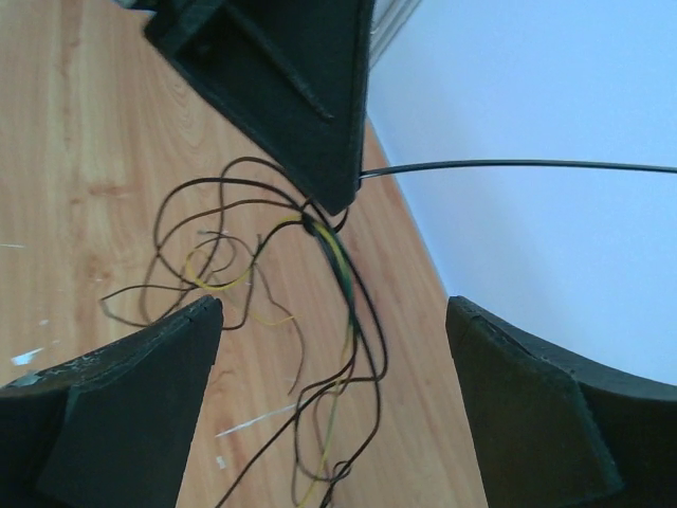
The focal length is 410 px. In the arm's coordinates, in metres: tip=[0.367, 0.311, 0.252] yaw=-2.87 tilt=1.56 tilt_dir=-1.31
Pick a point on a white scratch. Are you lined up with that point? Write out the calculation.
White scratch: at (24, 359)
Where the gripper would land if lowered straight down: (157, 446)
Error right in the picture ≈ -0.103 m
Error up in the picture ≈ 0.043 m
Picture right, in the arm's axes = (cos(yaw), sin(yaw)) = (cos(-2.87), sin(-2.87)) = (-0.963, -0.268)
Picture up, in the arm's axes = (-sin(yaw), cos(yaw)) = (0.268, -0.963)
Move = error right × picture right + error up × picture up = -0.103 × (-0.963, -0.268) + 0.043 × (0.268, -0.963) = (0.111, -0.014) m
New position = tip + move = (0.367, 0.311) + (0.111, -0.014) = (0.478, 0.297) m
Length of the move = √(0.111² + (-0.014)²) = 0.112 m
Lined up (within 0.02 m)? 0.112 ≥ 0.02, so no
